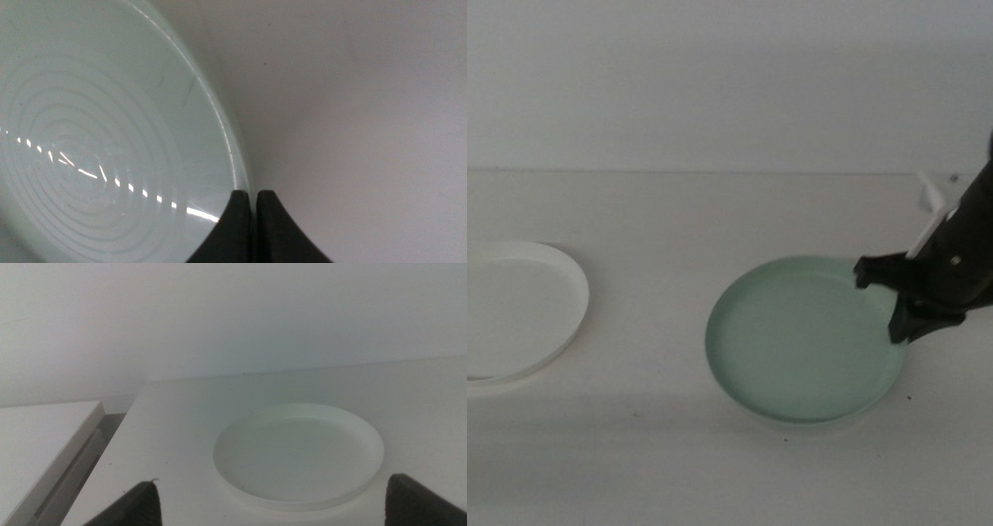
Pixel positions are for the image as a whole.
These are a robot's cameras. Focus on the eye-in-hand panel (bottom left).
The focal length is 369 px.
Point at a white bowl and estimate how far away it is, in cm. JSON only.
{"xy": [298, 453], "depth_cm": 41.4}
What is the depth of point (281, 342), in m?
0.61
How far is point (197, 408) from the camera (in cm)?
53.7
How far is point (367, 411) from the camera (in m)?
0.49
